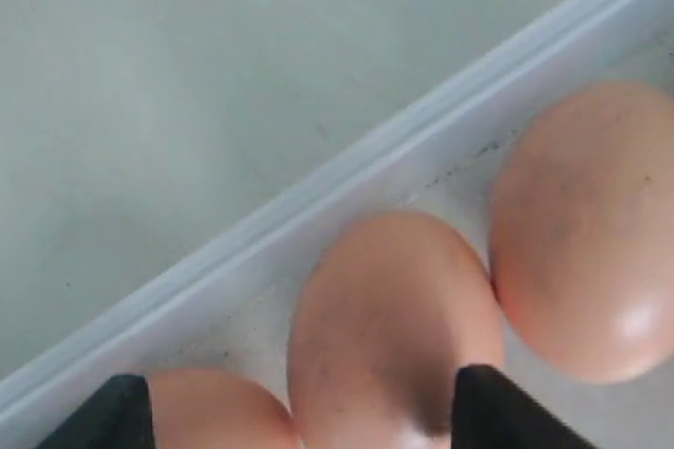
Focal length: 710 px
**Question:** Moving the grasped egg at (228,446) toward the tray at (660,21): up or down, as seen in the picture?
**Answer:** up

**Question:** Is moving the gripper left a move away from the grasped egg?
**Answer:** nope

**Question:** In the picture, does the tray at (660,21) sit to the left or to the right of the jaws of the gripper?
**Answer:** right

